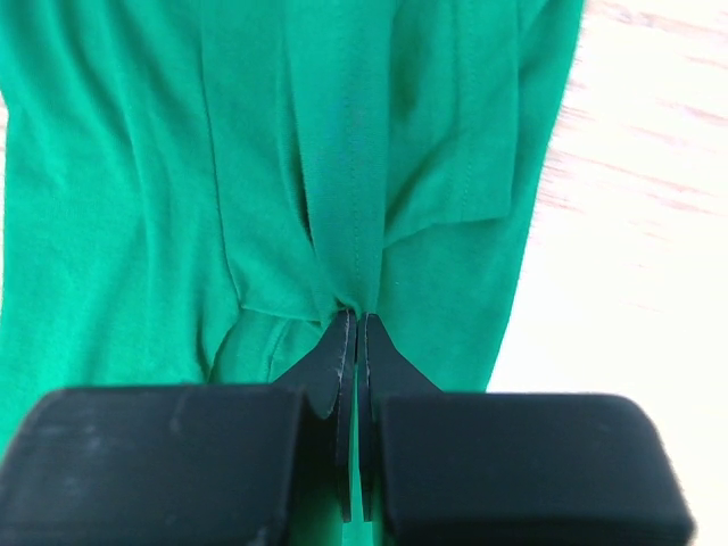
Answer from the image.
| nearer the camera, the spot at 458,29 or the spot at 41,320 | The spot at 458,29 |
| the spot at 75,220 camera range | 0.191 metres |
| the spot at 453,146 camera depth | 0.170 metres |
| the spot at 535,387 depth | 0.182 metres |
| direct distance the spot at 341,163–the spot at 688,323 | 0.150 metres |
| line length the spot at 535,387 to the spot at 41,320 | 0.217 metres |
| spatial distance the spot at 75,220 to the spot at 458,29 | 0.176 metres |
